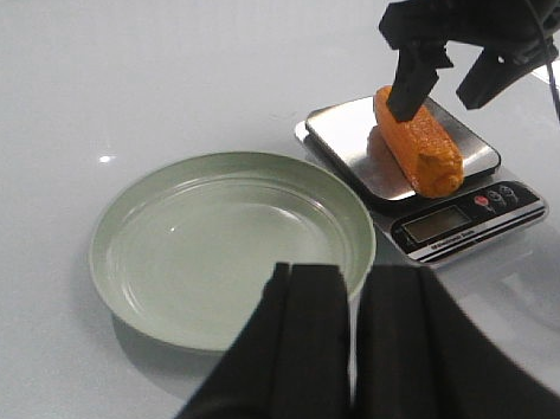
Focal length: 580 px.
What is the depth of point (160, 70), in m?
0.646
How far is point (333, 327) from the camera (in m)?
0.091
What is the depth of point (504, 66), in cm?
39.2
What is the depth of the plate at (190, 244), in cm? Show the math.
True size ≈ 19.5 cm
Opposite edges: (102, 298), (352, 190)
Size in pixels = √((352 − 102)² + (298 − 190)²) = 272 px
Depth = focal length × true size / size in pixels = 580 × 19.5 / 272 = 41.6 cm
